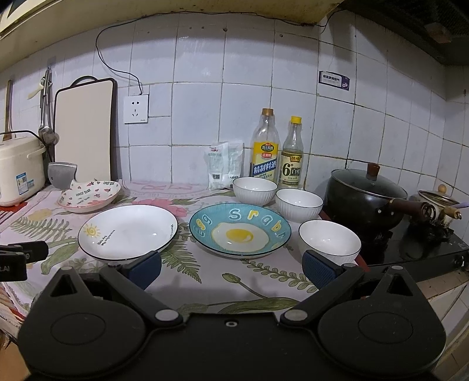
So the gripper opens to 70 mm. Is the white packet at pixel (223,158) too wide for it? (Y/N)
Answer: Y
Along the camera's axes, how far is it from the white packet at pixel (223,158) to the black pot at pixel (363,201) in each of left/right, up/down and forward/back? Use millimetres. No need to be exact.
Answer: right: 349, down: 133 and back: 187
